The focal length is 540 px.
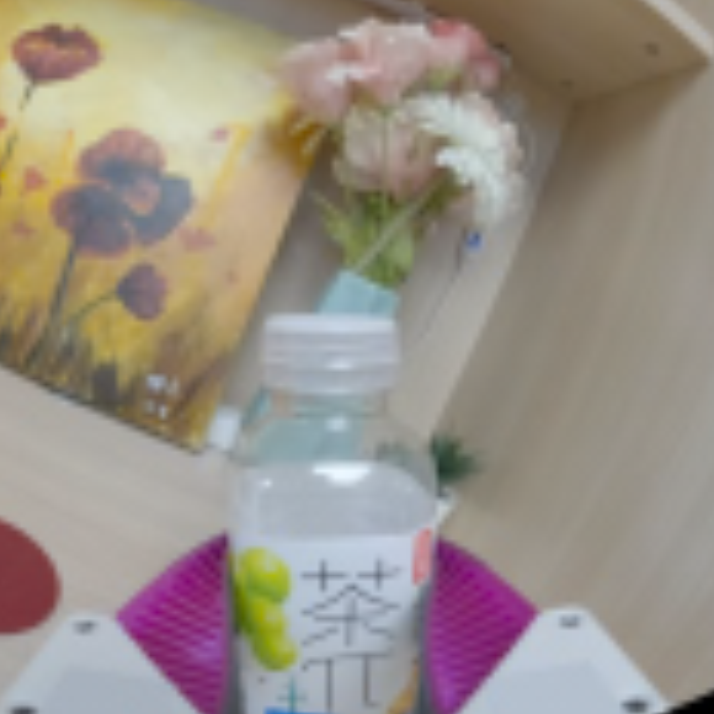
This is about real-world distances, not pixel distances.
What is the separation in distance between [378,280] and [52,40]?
406mm

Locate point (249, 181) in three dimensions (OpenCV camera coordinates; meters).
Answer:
(-0.094, -0.155, 0.454)

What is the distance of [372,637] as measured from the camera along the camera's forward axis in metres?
0.116

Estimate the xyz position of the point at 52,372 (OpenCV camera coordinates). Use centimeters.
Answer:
(-26.5, 1.7, 41.9)

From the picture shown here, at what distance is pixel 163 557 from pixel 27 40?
1.639 feet

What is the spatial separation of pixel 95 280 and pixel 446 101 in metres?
0.328

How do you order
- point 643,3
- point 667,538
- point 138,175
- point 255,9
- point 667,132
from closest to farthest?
point 667,538 < point 643,3 < point 667,132 < point 138,175 < point 255,9

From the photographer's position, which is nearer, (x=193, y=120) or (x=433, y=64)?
(x=433, y=64)

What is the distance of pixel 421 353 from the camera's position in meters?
0.591

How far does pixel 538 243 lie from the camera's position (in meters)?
0.534

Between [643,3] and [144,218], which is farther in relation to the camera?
[144,218]

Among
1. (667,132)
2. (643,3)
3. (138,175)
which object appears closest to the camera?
(643,3)

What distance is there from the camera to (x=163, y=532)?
329 mm

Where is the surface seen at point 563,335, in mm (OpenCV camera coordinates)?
(176, -17, 437)

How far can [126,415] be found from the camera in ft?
1.438

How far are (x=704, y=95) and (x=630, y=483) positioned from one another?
301 millimetres

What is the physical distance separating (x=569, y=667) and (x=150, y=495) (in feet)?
1.131

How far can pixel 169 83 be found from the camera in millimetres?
434

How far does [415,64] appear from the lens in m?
0.346

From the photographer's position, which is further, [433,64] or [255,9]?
[255,9]

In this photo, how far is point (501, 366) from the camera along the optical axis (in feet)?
1.710

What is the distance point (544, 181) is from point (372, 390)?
53.0 centimetres

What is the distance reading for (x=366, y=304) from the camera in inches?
16.18
